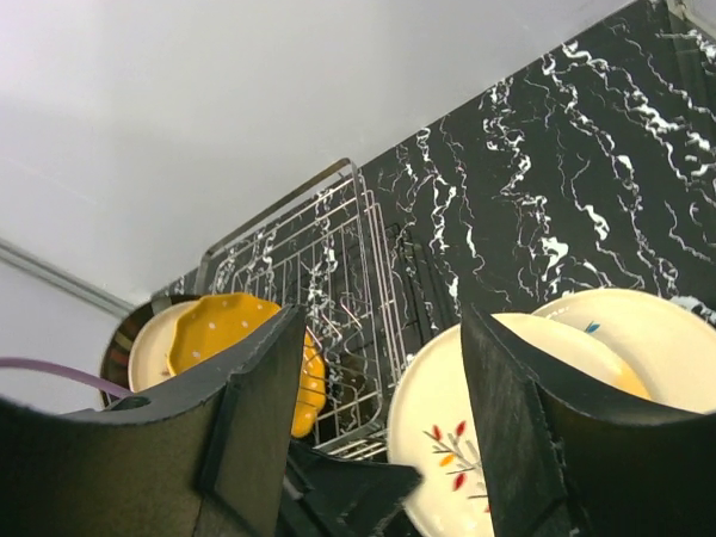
What side-to-side motion aligns the claw with the cream plate at pixel (147, 365)?
25.7 centimeters left, roughly.
What is the projected distance from the fingertips to the cream plate at pixel (147, 365) along the approach direction?
Looks like 15.4 centimeters.
